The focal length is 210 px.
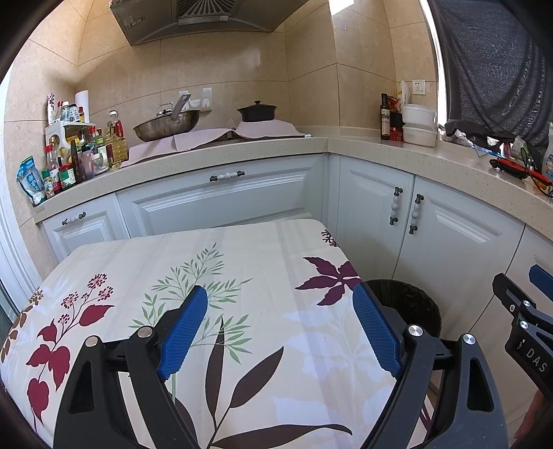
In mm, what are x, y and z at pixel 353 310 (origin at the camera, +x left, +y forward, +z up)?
(-97, 256, -104)

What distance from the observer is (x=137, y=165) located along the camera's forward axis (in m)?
0.522

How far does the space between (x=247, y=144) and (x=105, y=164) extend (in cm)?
57.9

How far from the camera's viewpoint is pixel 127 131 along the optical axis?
855 millimetres

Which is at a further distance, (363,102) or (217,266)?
(363,102)

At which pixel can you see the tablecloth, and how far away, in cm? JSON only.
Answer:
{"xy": [263, 249], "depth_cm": 40.5}

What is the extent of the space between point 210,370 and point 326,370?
12.5 centimetres

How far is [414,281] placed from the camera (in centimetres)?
55.0

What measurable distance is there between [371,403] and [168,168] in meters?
0.711

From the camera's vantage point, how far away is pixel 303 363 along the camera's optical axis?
0.196 meters

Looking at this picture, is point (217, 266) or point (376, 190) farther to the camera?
point (376, 190)

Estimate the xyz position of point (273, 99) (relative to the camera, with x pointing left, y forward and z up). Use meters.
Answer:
(0.036, 1.116, 0.806)

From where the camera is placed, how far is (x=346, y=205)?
79.1cm

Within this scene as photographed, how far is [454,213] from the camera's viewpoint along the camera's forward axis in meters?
0.390

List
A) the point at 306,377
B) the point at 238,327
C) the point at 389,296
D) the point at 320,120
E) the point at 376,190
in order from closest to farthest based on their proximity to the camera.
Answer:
the point at 306,377
the point at 238,327
the point at 389,296
the point at 376,190
the point at 320,120

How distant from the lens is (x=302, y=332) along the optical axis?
23.3 cm

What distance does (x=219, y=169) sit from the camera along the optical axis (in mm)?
652

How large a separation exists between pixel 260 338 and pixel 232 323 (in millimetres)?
44
